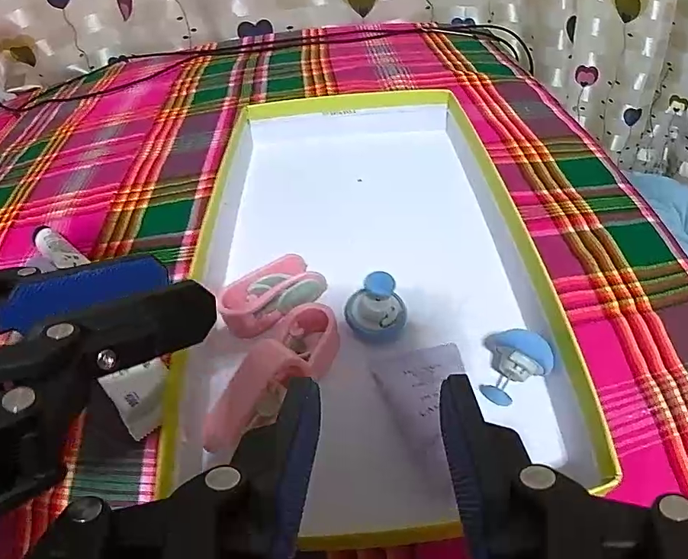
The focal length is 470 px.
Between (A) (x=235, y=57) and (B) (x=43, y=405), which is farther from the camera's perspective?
(A) (x=235, y=57)

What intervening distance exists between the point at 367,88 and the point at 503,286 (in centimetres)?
25.7

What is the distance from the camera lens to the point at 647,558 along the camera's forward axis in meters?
0.056

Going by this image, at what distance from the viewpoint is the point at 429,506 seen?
0.155 m

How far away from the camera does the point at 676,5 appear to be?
50.5 cm

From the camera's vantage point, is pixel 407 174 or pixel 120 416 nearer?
pixel 120 416

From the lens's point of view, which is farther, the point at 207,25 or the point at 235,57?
the point at 207,25

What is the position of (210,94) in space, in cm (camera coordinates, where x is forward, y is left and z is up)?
(42.9, 13.6, 18.3)

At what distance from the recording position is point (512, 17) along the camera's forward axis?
23.25 inches

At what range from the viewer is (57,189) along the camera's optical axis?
0.336m

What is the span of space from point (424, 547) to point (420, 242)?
15.8 cm

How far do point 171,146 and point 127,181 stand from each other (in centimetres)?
5.2

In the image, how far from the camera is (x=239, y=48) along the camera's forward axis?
0.525 meters

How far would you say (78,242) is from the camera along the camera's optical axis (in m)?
0.284

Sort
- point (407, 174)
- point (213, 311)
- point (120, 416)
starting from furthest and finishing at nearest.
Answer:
point (407, 174) → point (120, 416) → point (213, 311)

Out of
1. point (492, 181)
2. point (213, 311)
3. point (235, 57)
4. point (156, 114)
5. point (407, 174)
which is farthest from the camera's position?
point (235, 57)

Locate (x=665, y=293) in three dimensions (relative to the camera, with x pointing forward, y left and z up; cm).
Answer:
(21.0, -17.3, -0.9)

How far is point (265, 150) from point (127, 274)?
0.211 meters

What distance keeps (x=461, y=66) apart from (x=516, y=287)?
0.313 meters

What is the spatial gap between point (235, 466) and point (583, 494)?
6.6 cm

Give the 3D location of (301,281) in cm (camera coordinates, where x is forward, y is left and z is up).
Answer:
(21.3, 1.9, -0.1)

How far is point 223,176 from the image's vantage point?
0.260 metres

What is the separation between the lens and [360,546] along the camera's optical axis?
0.138 meters
